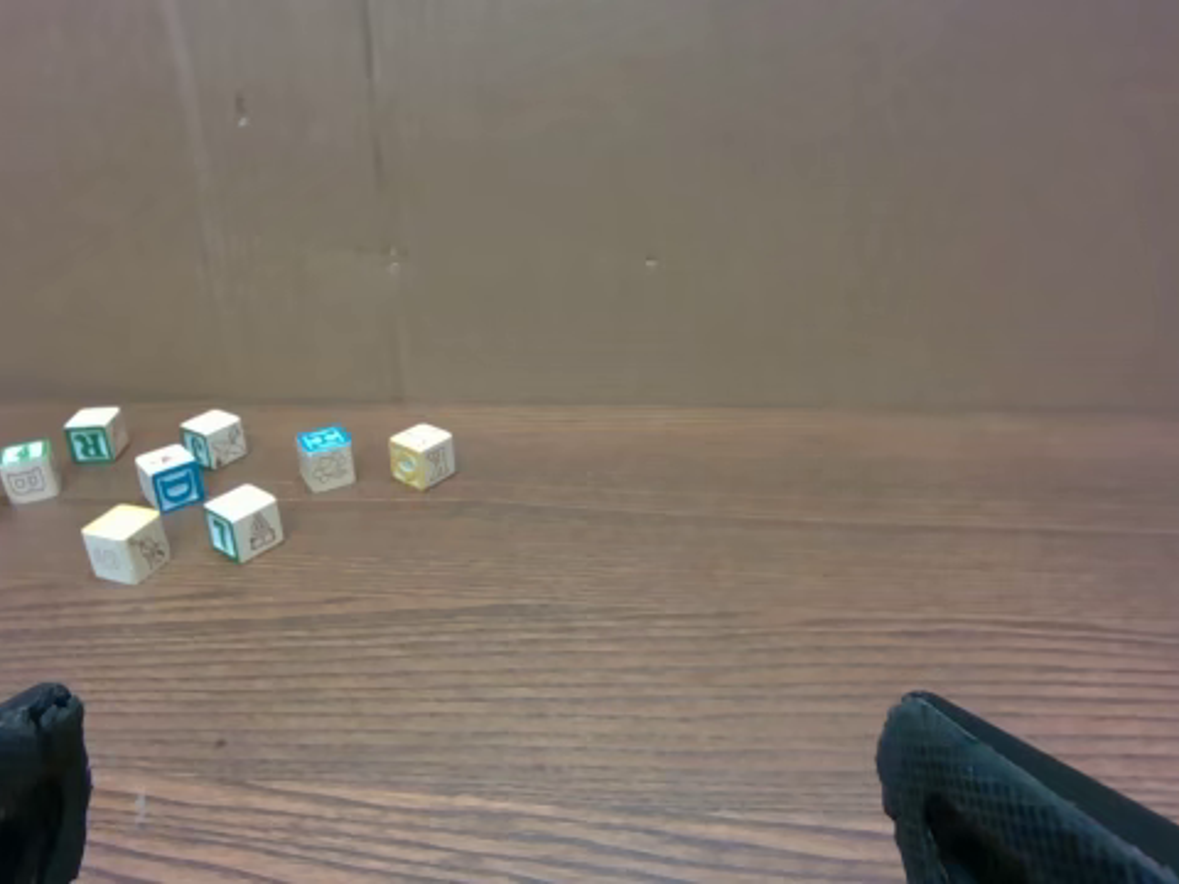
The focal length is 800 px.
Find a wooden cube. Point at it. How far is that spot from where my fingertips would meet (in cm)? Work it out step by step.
Where the fingertips would meet: at (499, 731), depth ≈ 9.5 cm
Wooden cube: at (124, 538), depth ≈ 42.9 cm
Ahead = object depth - fingertip depth = 42.9 - 9.5 = 33.4 cm
Right of the fingertips ≈ -20.4 cm
Down from the fingertips ≈ 1.9 cm
Straight-line distance = sqrt(ahead^2 + right^2 + down^2) = sqrt(33.4^2 + (-20.4)^2 + 1.9^2) = 39.2 cm
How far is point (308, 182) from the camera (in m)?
0.594
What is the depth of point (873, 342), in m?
0.589
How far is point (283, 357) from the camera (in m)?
0.658
